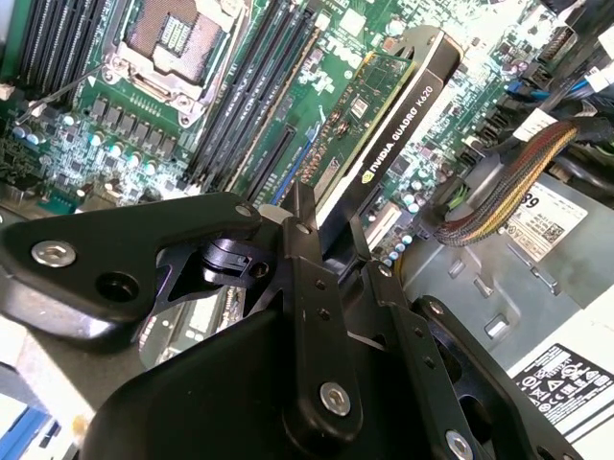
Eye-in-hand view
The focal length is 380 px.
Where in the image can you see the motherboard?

(x=115, y=144)

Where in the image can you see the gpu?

(x=384, y=115)

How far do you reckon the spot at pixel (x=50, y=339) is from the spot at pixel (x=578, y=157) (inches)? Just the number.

13.2

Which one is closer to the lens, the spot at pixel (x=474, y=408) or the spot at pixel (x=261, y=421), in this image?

spot at pixel (x=261, y=421)

